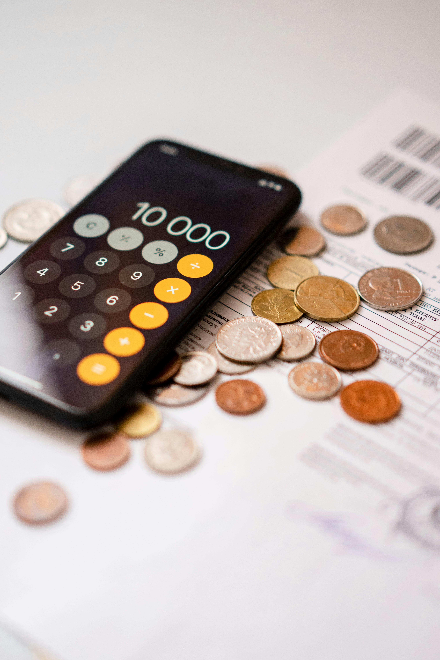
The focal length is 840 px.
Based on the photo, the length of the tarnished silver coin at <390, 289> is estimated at 23 millimetres.
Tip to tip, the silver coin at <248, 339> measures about 22 millimetres.
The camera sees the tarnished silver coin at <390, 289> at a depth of 301 millimetres.
